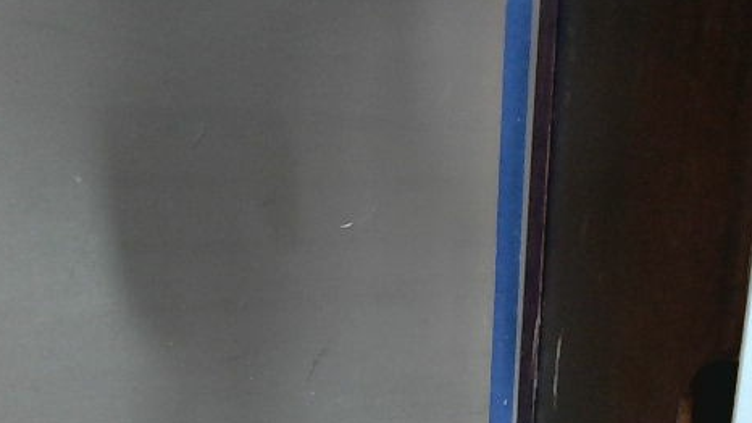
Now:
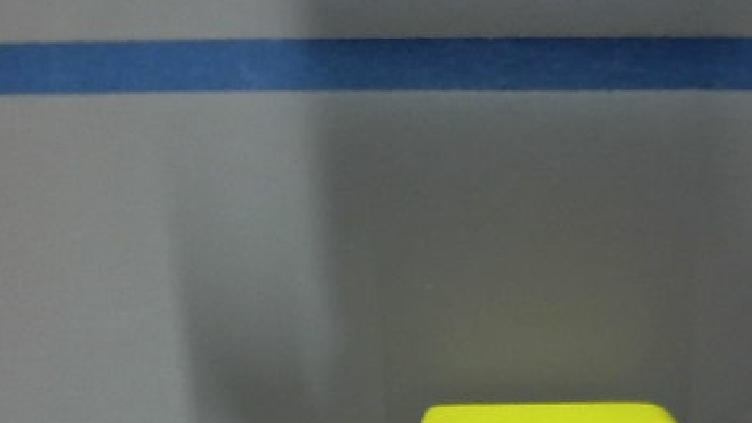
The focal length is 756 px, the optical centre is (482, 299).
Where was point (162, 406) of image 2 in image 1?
out of view
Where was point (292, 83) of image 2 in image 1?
out of view
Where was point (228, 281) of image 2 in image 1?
out of view
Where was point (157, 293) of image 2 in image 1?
out of view
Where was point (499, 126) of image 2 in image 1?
out of view
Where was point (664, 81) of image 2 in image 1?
out of view
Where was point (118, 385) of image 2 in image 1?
out of view
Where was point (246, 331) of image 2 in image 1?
out of view
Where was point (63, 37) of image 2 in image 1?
out of view
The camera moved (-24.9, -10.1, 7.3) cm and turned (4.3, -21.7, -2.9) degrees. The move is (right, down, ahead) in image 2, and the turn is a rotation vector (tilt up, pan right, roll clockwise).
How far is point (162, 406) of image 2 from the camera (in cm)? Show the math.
Same point in image 1: out of view, so can't triangulate
Estimated depth ~ 16.4 cm
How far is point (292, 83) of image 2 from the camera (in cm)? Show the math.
Same point in image 1: out of view, so can't triangulate
Estimated depth ~ 15.0 cm
